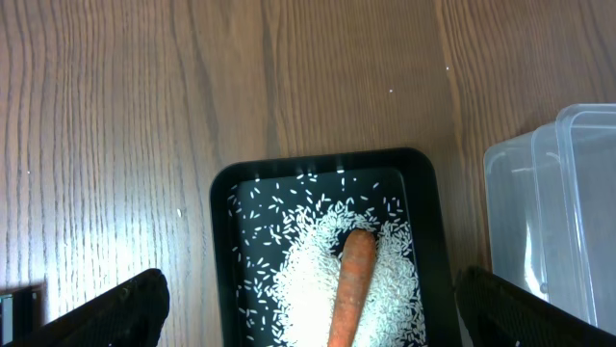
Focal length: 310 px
Operator: the depth at pixel (121, 190)? No need to be exact.
Robot: It's roughly 26 cm from the lens.
Operator: the depth at pixel (63, 246)? No need to be exact.
Robot: It's roughly 25 cm from the lens.
Operator: the depth at pixel (58, 250)? No need to be exact.
Robot: It's roughly 25 cm from the lens.
Operator: the depth at pixel (85, 223)? No need to be exact.
Robot: It's roughly 25 cm from the lens.
Operator: the depth at pixel (344, 300)? No need to be exact.
Robot: It's roughly 26 cm from the lens.
Operator: the depth at pixel (104, 281)? No need to be exact.
Robot: It's roughly 25 cm from the lens.
